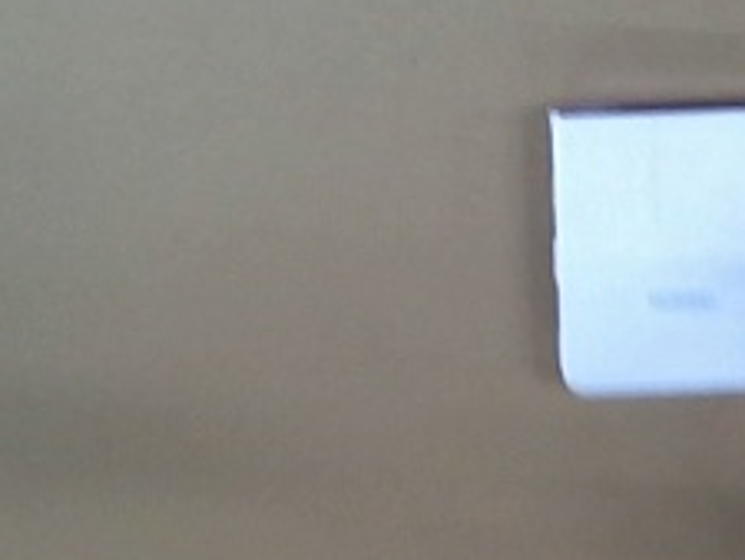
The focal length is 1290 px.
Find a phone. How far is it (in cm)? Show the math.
Location: (677, 246)
Endpoints: (678, 102), (685, 394)
Apparent size = sqrt((685 - 678)^2 + (394 - 102)^2) = 292 px
Actual size ≈ 9.0 cm
Depth = focal length * actual size / apparent size = 1290 * 9.0 / 292 = 39.8 cm
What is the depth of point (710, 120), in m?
0.379
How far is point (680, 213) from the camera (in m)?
0.387
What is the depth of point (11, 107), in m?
0.399
